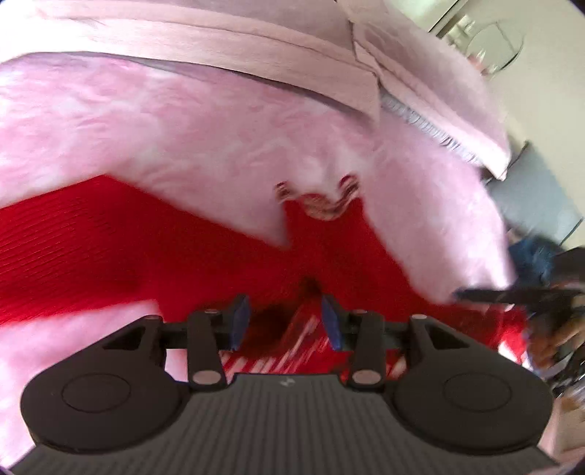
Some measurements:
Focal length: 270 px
- Is it more than 30 cm from the camera to the spot at column 110, row 282?
- no
- What distance separates the spot at column 240, row 237 from the camera? Roughly is fine.
- 25 cm
- What is the true 3D distance from the spot at column 233, row 196 to the spot at column 437, row 243? Roughly is fine.
- 35 cm
- What's the distance from my viewpoint to the spot at column 467, row 192? Roughly is fine.
- 63 cm
- How far apart are the spot at column 107, row 132 and the spot at column 467, row 192 in real space, point to point? Roughly is fine.
- 80 cm
